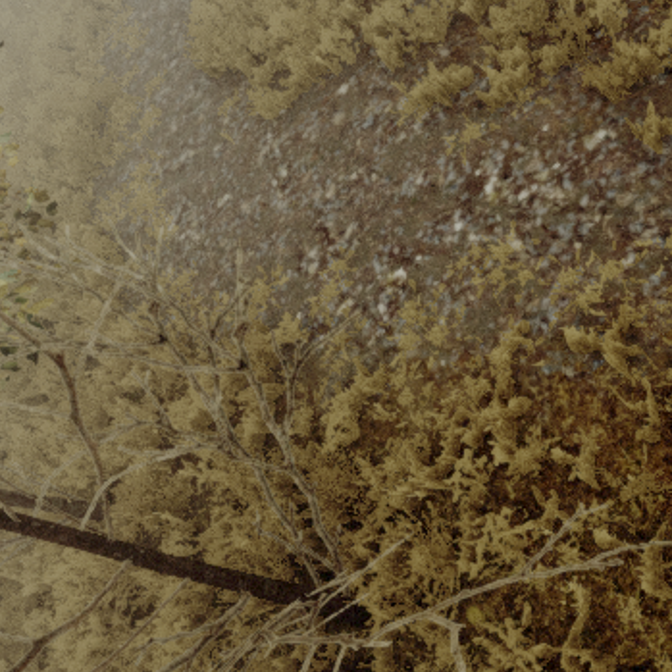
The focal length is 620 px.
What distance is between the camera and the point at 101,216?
10.3 metres

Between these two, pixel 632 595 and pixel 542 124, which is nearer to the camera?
pixel 632 595

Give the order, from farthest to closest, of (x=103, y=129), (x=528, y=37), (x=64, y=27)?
(x=64, y=27)
(x=103, y=129)
(x=528, y=37)

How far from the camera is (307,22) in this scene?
7.69 metres

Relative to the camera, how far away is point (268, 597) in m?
4.66

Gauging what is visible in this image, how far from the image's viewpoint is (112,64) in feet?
40.6

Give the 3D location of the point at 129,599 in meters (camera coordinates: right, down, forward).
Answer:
(-1.92, 2.46, 6.52)

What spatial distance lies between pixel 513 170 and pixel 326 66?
355cm

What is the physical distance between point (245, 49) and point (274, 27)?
1265mm

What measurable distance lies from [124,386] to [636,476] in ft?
19.5

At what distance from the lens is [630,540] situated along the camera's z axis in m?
4.07

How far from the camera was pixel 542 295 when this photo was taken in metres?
4.99

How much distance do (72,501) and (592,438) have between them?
5.32 metres

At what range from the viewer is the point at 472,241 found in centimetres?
559

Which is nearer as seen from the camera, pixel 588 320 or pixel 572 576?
pixel 572 576

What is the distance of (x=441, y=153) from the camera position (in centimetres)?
618

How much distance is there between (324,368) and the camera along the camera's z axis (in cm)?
626

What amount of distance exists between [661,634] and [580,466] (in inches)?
41.0

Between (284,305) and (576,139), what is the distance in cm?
352

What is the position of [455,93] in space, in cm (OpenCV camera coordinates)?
(130, -265, 632)

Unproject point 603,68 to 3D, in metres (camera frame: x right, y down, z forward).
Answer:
(2.28, -2.28, 4.79)

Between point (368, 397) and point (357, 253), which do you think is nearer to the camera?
point (368, 397)

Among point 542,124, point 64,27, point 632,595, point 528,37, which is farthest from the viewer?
point 64,27
